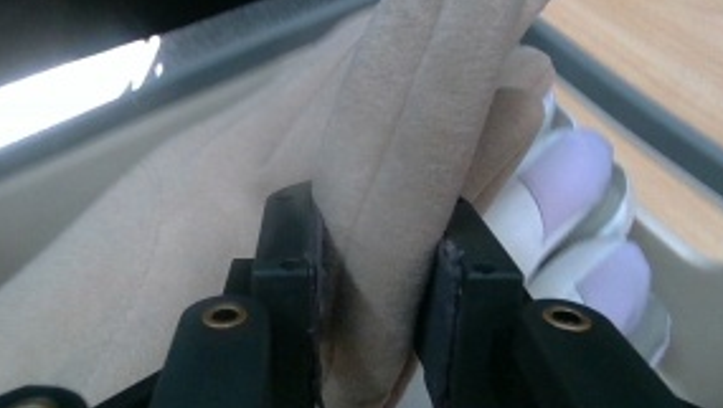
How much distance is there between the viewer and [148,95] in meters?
0.178

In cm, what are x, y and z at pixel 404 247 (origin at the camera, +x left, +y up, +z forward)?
(-0.7, -0.7, 9.0)

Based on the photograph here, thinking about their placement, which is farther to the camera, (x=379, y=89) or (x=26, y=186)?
(x=26, y=186)

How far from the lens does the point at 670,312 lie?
186 mm

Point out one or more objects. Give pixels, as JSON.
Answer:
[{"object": "cloth", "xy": [156, 285]}]

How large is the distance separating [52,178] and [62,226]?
1.9cm

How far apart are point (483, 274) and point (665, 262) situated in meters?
0.129

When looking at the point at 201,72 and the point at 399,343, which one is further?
the point at 201,72

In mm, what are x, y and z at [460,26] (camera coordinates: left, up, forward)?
(-15, 28, 88)

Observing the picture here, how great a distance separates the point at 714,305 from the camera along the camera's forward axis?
0.171 metres

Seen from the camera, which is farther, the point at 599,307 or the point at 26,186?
the point at 26,186

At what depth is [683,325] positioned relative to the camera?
0.184 meters

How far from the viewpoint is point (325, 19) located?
0.201 meters

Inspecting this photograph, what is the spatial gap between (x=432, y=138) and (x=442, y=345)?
0.032 metres

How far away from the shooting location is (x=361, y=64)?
0.310 feet

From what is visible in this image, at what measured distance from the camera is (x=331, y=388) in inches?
3.85

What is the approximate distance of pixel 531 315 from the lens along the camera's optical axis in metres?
0.074

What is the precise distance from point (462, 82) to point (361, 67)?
1.7 centimetres
